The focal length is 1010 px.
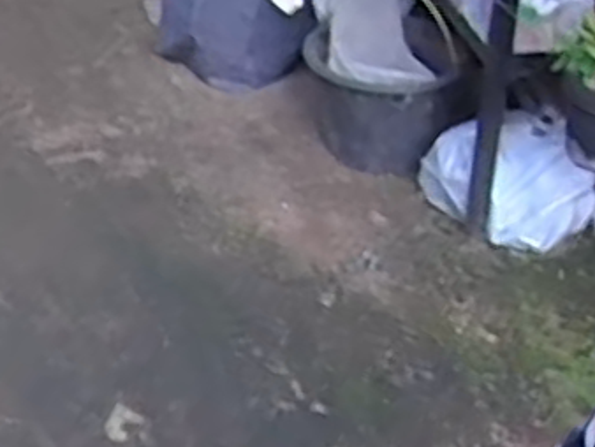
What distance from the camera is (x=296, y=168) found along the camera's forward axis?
183.8 cm

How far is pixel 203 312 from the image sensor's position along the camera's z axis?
1.443m

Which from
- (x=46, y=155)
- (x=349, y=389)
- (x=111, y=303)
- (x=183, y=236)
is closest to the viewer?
(x=349, y=389)

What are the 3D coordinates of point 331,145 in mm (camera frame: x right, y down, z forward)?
(63, -144, 1874)

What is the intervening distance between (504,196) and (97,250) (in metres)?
0.644

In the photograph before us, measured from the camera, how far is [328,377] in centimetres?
133.2

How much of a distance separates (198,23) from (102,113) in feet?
0.838

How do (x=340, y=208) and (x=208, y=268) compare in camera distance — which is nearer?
(x=208, y=268)

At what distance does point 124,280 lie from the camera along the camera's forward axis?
5.010 feet

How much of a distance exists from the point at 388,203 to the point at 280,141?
28.4 cm

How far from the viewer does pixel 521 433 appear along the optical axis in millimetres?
1253

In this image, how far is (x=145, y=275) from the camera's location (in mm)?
1546

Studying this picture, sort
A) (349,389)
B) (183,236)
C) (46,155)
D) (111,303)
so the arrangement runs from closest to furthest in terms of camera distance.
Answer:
(349,389) < (111,303) < (183,236) < (46,155)

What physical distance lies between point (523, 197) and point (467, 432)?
1.505 ft

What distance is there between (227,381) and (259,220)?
40.2 cm

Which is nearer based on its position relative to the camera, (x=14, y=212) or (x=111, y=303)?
(x=111, y=303)

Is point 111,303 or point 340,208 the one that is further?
point 340,208

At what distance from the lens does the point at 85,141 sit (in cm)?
186.1

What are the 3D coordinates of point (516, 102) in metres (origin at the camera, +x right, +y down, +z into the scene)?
(0.375, -0.206, 1.728)

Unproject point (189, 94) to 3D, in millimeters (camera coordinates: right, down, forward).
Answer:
(-215, -257, 2031)

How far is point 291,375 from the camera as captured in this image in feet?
4.378

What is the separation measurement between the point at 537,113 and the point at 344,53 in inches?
13.21

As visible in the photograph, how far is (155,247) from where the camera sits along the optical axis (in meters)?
1.617
